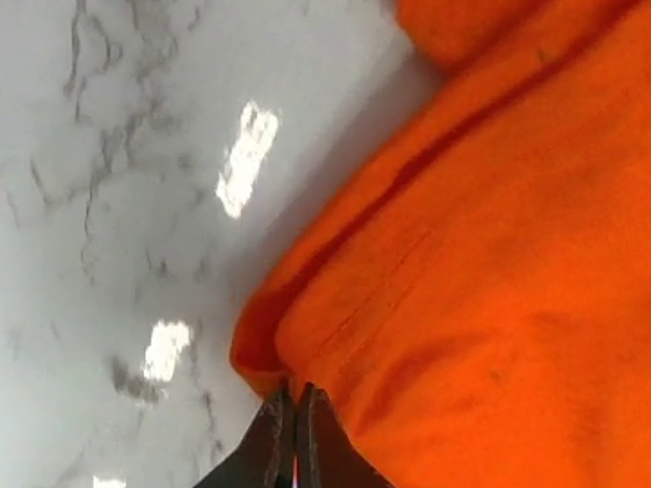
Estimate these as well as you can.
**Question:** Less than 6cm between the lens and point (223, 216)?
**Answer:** no

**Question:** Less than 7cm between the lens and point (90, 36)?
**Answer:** no

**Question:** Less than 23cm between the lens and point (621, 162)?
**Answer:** yes

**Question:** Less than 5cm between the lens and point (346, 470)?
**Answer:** no

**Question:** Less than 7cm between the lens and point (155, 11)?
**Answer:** no

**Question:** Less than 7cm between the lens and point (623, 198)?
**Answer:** no

